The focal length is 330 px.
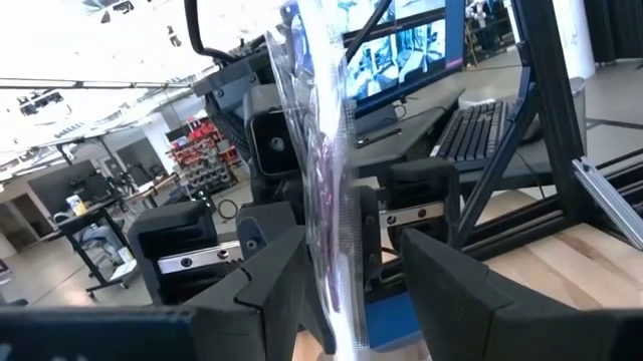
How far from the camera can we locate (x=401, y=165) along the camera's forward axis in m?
0.197

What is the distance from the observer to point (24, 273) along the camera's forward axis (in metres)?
4.299

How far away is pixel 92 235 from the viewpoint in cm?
370.0

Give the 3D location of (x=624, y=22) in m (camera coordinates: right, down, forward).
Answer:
(3.131, -1.682, 3.371)

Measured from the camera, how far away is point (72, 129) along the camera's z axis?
432.6 cm

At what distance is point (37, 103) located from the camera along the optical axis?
13.598 ft

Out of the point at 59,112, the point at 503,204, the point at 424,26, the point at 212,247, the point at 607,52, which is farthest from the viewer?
the point at 59,112

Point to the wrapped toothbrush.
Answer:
(327,201)

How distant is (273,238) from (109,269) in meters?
4.463

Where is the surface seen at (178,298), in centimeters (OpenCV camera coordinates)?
(-8.7, 6.9, 19.3)

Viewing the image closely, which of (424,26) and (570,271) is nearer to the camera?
(570,271)

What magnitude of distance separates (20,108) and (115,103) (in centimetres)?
106.9

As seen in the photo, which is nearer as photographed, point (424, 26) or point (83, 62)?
point (424, 26)

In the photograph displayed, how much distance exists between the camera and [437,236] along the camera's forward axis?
8.32 inches

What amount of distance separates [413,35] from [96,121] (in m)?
4.846

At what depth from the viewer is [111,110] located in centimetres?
440.8

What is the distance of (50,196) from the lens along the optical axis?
3286mm

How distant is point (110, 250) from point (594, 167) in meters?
4.520
